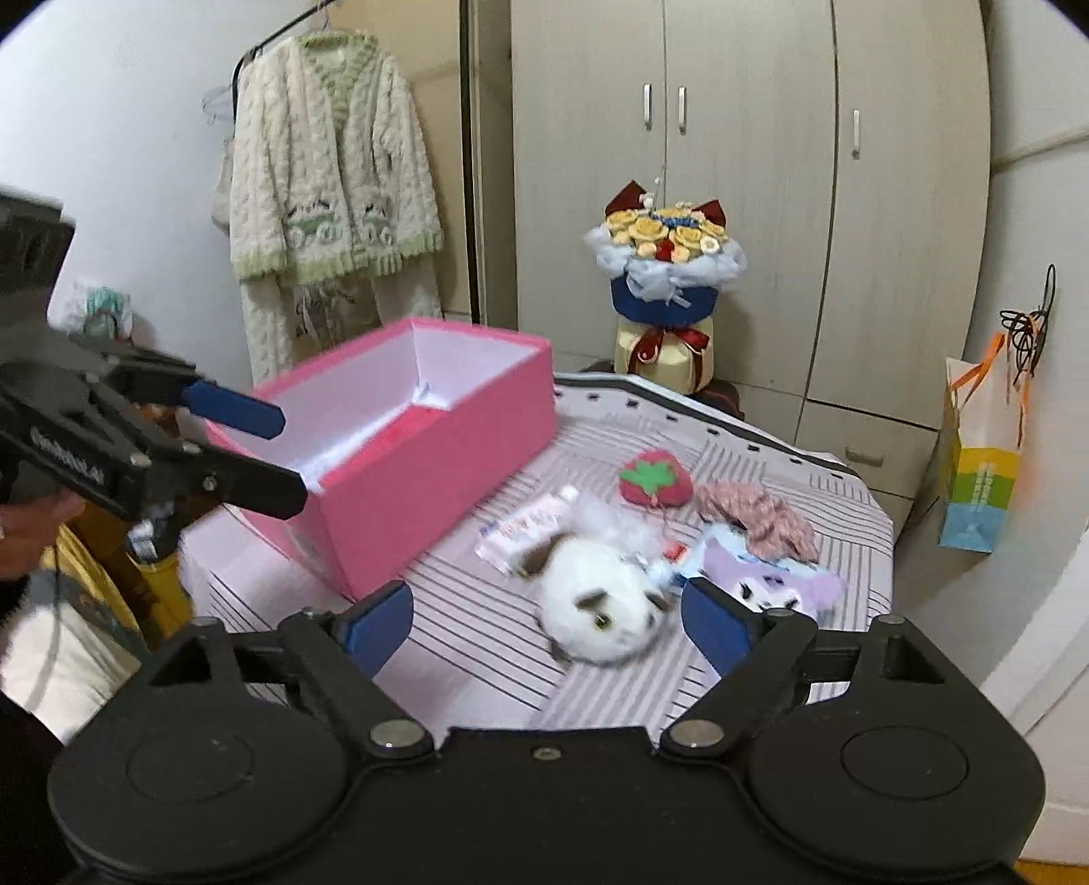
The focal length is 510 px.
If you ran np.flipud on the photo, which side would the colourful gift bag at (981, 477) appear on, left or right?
right
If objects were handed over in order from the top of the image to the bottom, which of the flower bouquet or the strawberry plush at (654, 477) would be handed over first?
the flower bouquet
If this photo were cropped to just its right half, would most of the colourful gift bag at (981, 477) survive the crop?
yes
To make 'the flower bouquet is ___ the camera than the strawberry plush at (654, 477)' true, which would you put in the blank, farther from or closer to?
farther from
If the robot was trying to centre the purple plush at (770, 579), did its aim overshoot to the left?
yes
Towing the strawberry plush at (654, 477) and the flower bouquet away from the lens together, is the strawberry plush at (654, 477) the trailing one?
yes
